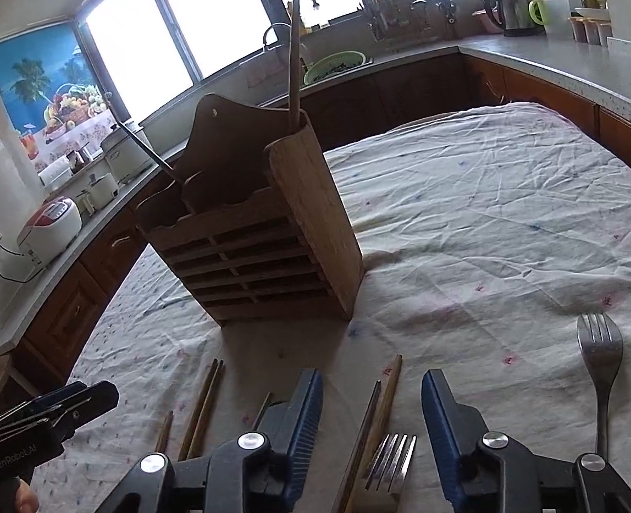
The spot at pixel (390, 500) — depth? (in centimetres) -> Roughly 12.6 cm from the viewpoint.
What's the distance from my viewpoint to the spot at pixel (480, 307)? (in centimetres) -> Somewhere near 20.4 cm.
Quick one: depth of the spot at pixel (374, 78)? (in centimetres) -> The spot at pixel (374, 78) sits about 120.0 cm away.
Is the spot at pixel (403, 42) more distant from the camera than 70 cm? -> Yes
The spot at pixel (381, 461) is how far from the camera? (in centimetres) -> 15.4 cm.
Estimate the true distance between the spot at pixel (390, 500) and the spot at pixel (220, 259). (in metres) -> About 0.198 m apart.
